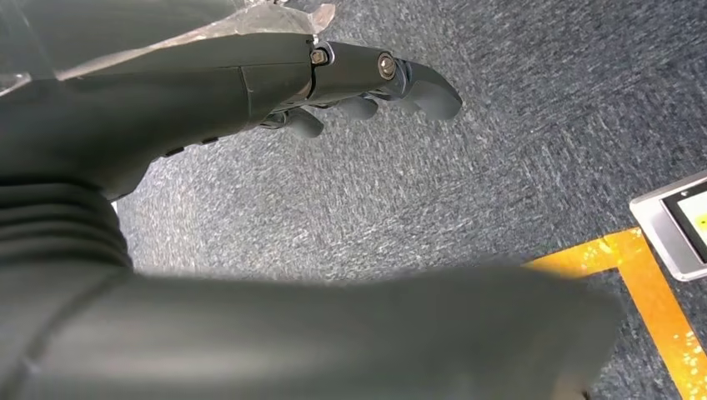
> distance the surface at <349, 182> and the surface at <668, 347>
26.6 inches.
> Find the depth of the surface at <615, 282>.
23.0 inches.
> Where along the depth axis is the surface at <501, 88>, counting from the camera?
28.6 inches.
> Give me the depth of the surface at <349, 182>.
36.5 inches.
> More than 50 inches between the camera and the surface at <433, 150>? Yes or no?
No.
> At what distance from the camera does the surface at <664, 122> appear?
22.4 inches.
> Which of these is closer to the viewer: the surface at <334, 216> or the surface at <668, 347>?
The surface at <668, 347>.
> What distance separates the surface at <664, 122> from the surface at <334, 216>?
26.8 inches.
